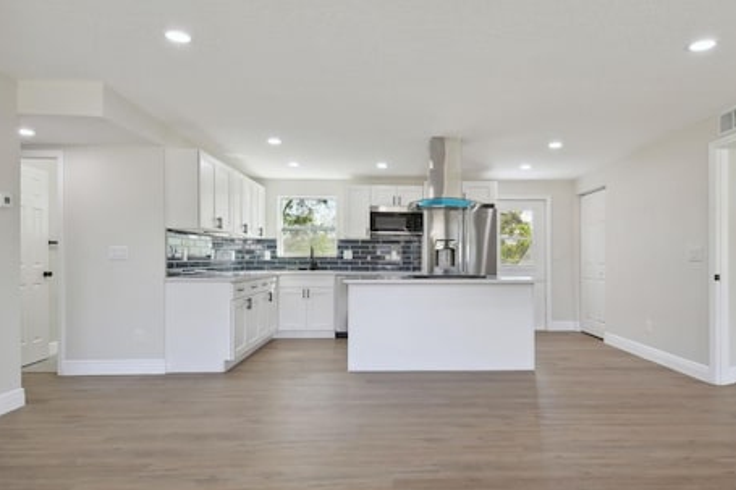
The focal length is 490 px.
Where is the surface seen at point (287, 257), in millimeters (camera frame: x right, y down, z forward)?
(-1229, 212, 7635)

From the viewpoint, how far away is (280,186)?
25.2 feet

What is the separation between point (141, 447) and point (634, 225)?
212 inches

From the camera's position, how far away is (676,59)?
10.0ft

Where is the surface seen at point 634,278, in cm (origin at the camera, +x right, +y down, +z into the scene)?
(313, 40, 552)

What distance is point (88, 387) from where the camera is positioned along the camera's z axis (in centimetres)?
432

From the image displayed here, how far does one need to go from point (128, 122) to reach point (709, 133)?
5024 mm

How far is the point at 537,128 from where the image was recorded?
4.73 metres

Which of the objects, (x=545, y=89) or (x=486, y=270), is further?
(x=486, y=270)

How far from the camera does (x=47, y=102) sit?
3804 millimetres

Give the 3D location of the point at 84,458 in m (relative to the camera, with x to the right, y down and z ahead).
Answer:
(-1.55, 1.18, 2.75)

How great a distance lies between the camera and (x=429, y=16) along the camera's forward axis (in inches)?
103

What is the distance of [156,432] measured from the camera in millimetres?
3137

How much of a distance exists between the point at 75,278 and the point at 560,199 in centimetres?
654

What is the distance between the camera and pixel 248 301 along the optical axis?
18.0 feet

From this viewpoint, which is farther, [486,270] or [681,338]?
[486,270]

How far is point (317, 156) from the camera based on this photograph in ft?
20.0

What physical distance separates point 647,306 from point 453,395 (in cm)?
284

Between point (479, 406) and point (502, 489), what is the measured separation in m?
1.31

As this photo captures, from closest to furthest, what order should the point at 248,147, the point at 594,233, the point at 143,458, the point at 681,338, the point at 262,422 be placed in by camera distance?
the point at 143,458, the point at 262,422, the point at 681,338, the point at 248,147, the point at 594,233

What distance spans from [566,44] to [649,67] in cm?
75

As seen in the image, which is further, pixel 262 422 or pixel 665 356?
pixel 665 356

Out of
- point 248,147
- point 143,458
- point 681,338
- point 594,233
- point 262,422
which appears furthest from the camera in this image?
point 594,233
